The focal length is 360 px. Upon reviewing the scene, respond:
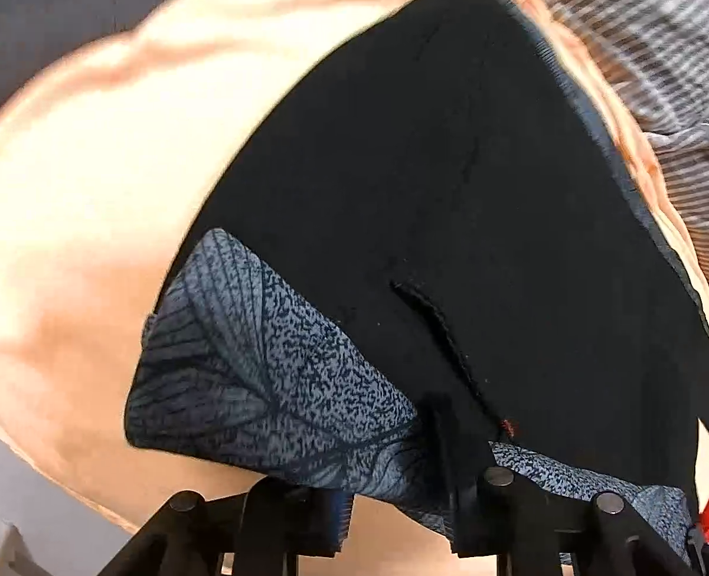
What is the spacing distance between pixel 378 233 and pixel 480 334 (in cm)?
6.1

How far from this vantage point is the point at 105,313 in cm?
10.9

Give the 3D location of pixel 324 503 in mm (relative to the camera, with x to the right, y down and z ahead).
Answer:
(-8, 47, 71)

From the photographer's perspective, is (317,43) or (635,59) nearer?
(317,43)

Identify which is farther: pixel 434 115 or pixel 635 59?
pixel 635 59

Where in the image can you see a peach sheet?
[99, 146]

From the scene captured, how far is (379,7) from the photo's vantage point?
0.168 metres

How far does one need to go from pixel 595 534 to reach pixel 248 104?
0.179 meters

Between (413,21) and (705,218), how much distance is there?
0.486m

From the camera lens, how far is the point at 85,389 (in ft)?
0.337

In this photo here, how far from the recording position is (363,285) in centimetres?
13.2

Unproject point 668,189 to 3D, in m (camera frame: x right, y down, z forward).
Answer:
(0.414, -0.144, 0.348)

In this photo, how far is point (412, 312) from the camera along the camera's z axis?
138 mm

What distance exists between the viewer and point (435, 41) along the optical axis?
16.8cm

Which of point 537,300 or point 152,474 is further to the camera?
point 537,300

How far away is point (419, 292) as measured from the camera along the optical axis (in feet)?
0.461

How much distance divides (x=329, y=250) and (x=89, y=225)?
9.4 centimetres

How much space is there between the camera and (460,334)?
0.145 m
